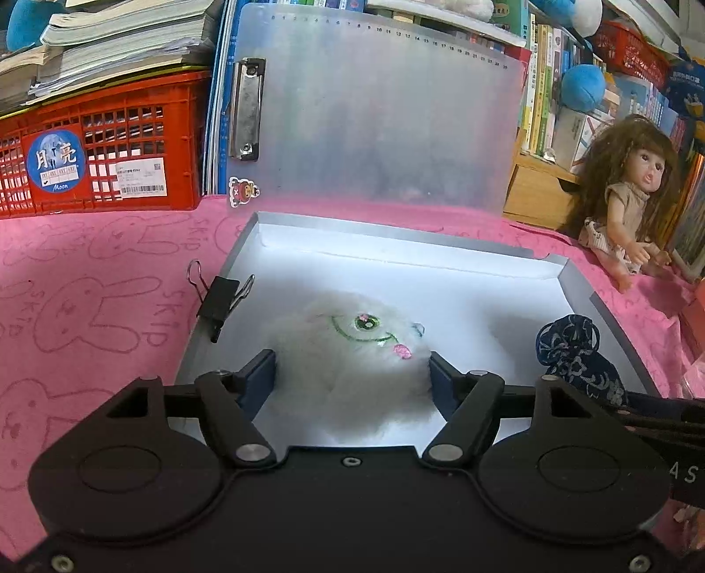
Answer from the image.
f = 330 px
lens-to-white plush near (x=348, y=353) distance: 13.8 cm
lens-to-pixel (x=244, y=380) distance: 10.6 cm
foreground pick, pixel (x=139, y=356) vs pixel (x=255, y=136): Pixel (x=139, y=356)
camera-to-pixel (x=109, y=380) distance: 14.5 cm
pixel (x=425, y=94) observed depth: 30.3 cm
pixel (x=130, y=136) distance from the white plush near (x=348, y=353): 30.7 cm
